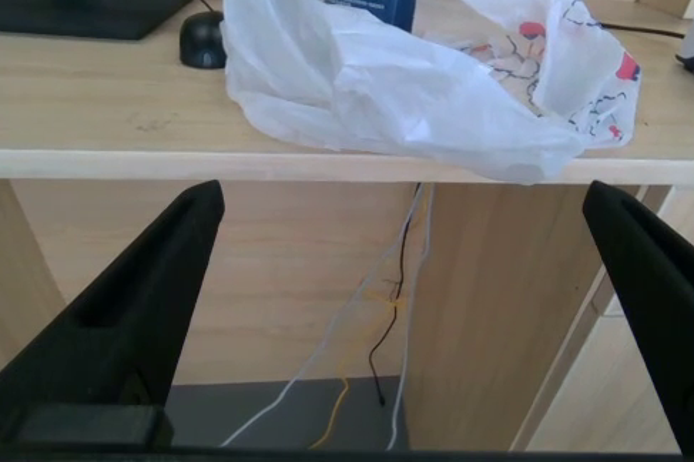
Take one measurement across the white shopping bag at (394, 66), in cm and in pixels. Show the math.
True size ≈ 30.3 cm
Edge pixels: (227, 66), (637, 66)
Size in the image = 637 - 227 = 410 px
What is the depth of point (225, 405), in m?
1.116
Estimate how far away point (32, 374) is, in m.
0.069
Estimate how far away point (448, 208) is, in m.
0.775
